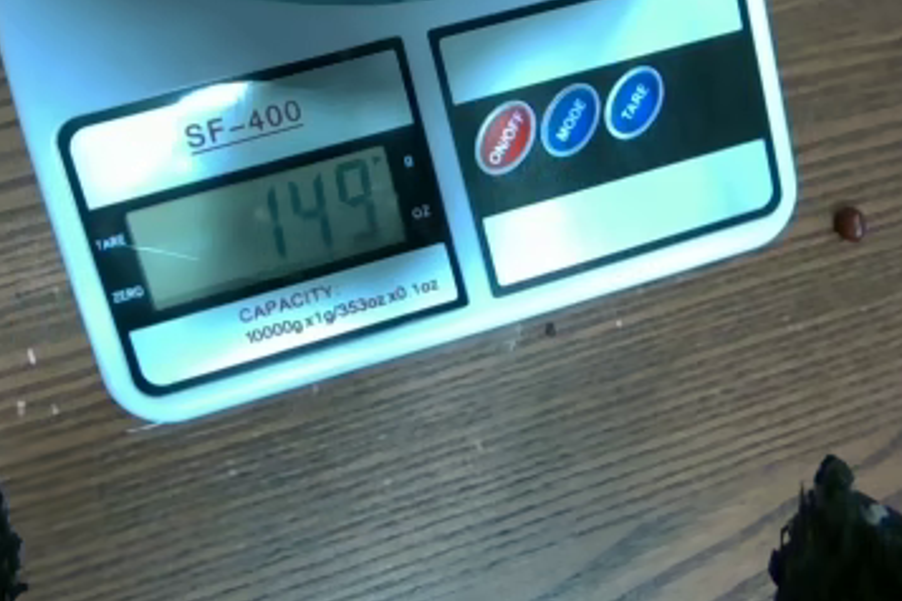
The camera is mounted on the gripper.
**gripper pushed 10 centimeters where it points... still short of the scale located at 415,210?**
Nope.

